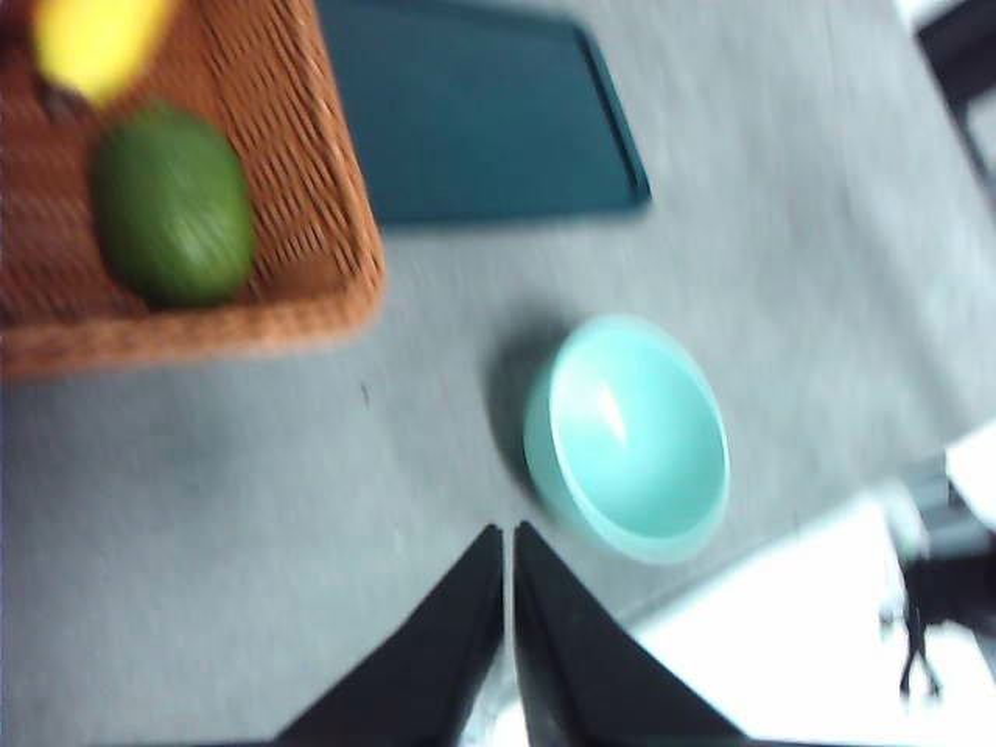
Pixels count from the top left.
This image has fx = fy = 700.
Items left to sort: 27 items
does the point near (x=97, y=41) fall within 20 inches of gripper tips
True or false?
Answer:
true
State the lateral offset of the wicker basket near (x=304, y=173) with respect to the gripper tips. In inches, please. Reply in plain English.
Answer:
Roughly 3.5 inches left for the wicker basket near (x=304, y=173).
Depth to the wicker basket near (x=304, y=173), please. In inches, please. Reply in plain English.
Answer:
The wicker basket near (x=304, y=173) sits about 12.0 inches away.
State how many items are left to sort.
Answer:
There are 27 items left to sort.
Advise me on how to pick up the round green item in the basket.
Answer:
Grip it gently around its sides.
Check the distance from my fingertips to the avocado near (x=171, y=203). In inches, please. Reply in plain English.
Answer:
Approximately 8.2 inches.
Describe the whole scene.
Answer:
A gray surface holds a brown woven basket, a dark teal tray and an empty mint-green container. The basket has a dark green rounded item and something yellow in it. Dark gripper fingers reach in from the bottom edge, and there are white and black areas at the right.
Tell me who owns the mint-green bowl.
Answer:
I can't tell from the photo who owns it.
